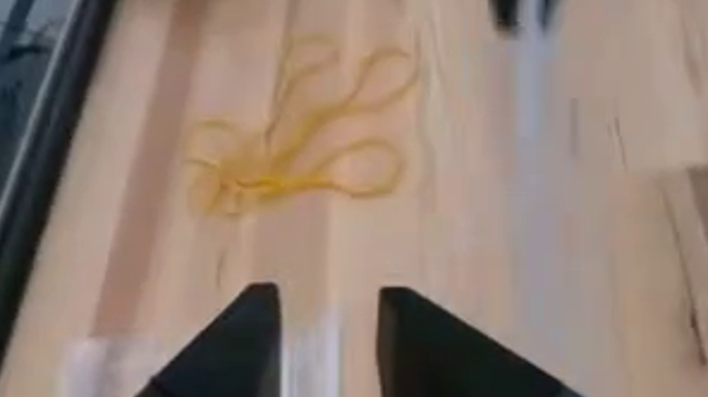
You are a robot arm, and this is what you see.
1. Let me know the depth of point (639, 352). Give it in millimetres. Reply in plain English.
Seen from the camera, point (639, 352) lies at a depth of 327 mm.
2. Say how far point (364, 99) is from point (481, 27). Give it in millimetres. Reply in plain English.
As the crow flies, point (364, 99) to point (481, 27) is 78 mm.
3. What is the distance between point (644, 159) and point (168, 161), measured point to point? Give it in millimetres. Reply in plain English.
The segment joining point (644, 159) and point (168, 161) has a length of 259 mm.
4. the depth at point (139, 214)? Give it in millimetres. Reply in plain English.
The distance between the lens and point (139, 214) is 440 mm.
